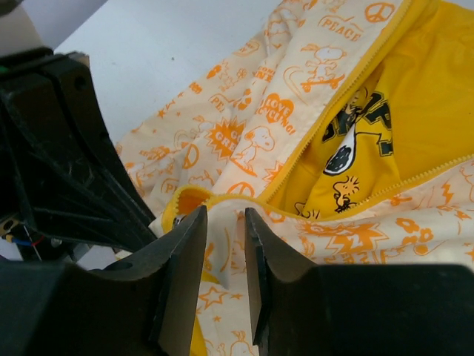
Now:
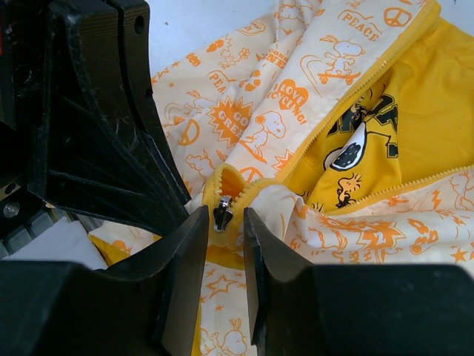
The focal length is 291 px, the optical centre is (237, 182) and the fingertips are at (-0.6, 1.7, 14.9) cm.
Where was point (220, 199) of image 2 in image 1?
[175, 217]
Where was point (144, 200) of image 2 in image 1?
[113, 224]
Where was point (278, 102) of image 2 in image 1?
[265, 117]
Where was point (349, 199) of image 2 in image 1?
[349, 203]
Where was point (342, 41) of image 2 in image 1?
[323, 47]
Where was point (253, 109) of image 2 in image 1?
[245, 126]
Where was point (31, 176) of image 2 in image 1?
[23, 214]
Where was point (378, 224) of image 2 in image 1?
[358, 226]
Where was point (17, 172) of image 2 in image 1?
[12, 211]
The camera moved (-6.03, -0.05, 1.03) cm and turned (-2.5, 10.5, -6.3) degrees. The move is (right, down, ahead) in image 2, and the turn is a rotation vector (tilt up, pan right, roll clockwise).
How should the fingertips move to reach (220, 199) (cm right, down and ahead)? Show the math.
Same point in image 1: (175, 217)
Lens distortion: small
Without the rotation = (175, 217) rotated by (2.5, -10.5, 6.3) degrees = (114, 195)
Disparity in x = 114 - 220 = -106 px
Pixels from centre = 114 - 237 = -123 px
Depth = (focal length × move right - pixels from centre × move ahead) / disparity = (291 × (-6.03) - (-123) × 1.03) / (-106) = (-1754.73 - (-126.69)) / (-106) = -1628.04 / (-106) = 15.4 cm
Right of the camera = (x - centre x) × depth / focal length = (220 - 237) × 15.4 / 291 = -0.9 cm
Down from the camera = (y - centre y) × depth / focal length = (199 - 182) × 15.4 / 291 = 0.9 cm
From the fingertips = (right, down, depth) - fingertips = (-0.9, 0.9, 15.4) - (-0.6, 1.7, 14.9) = (-0.3, -0.8, 0.5) cm
Between the fingers? maybe
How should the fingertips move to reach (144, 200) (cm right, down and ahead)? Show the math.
Same point in image 1: (113, 224)
Lens distortion: small
Without the rotation = (113, 224) rotated by (2.5, -10.5, 6.3) degrees = (41, 196)
Disparity in x = 41 - 144 = -103 px
Pixels from centre = 41 - 237 = -196 px
Depth = (focal length × move right - pixels from centre × move ahead) / disparity = (291 × (-6.03) - (-196) × 1.03) / (-103) = (-1754.73 - (-201.88)) / (-103) = -1552.85 / (-103) = 15.1 cm
Right of the camera = (x - centre x) × depth / focal length = (144 - 237) × 15.1 / 291 = -4.8 cm
Down from the camera = (y - centre y) × depth / focal length = (200 - 182) × 15.1 / 291 = 0.9 cm
From the fingertips = (right, down, depth) - fingertips = (-4.8, 0.9, 15.1) - (-0.6, 1.7, 14.9) = (-4.2, -0.8, 0.2) cm
Between the fingers? maybe
